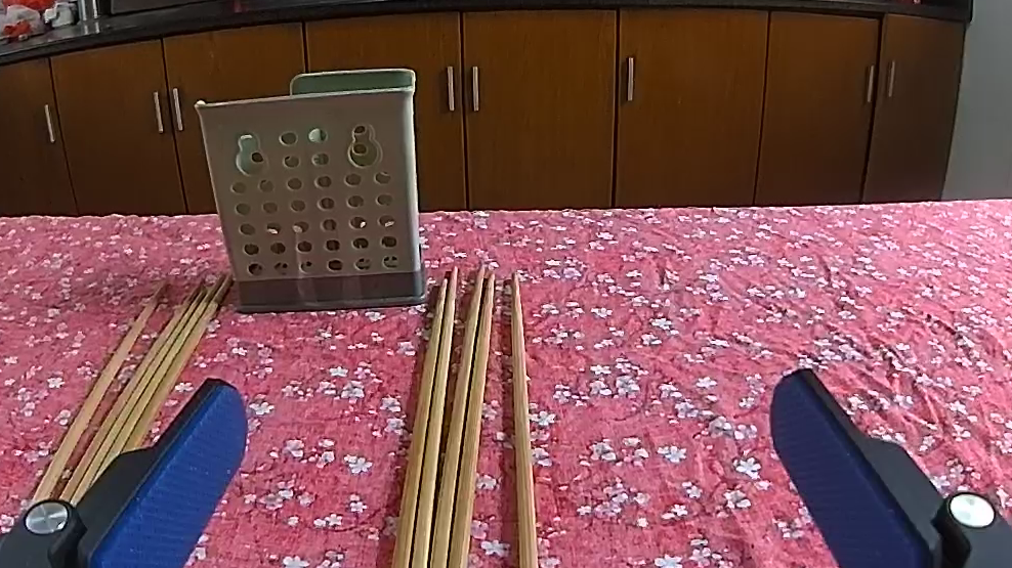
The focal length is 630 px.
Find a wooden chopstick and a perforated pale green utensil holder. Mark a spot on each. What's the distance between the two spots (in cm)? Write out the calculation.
Wooden chopstick: at (486, 321), depth: about 38.4 cm
Perforated pale green utensil holder: at (314, 169), depth: about 36.8 cm
Difference across the image: about 13.9 cm
Depth difference = 38.4 - 36.8 = 1.6 cm
Distance = sqrt(difference across the image^2 + depth difference^2) = sqrt(13.9^2 + 1.6^2) = 14.0 cm
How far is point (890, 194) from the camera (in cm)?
175.7
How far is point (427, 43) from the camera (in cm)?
147.7
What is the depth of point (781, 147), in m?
1.659
